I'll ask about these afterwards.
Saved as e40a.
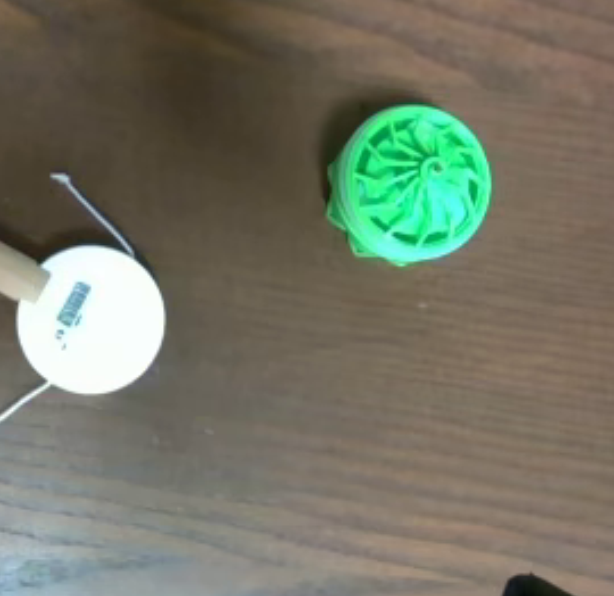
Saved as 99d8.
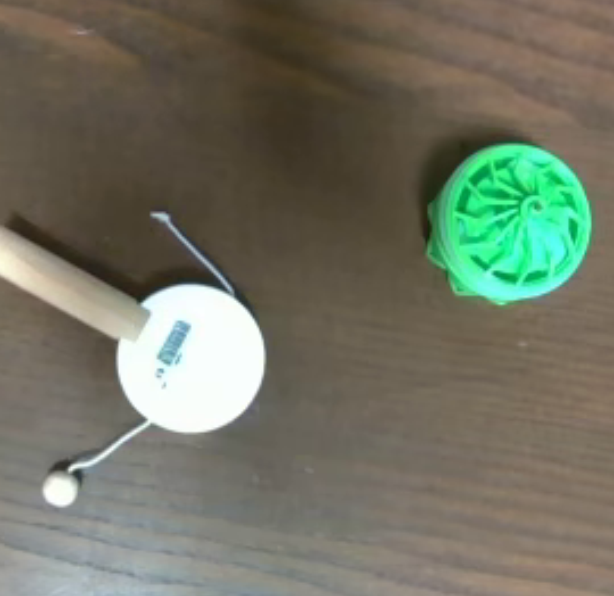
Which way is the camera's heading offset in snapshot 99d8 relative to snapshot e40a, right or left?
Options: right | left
left
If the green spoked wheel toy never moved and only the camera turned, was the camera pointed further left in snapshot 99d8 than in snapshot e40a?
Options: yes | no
yes
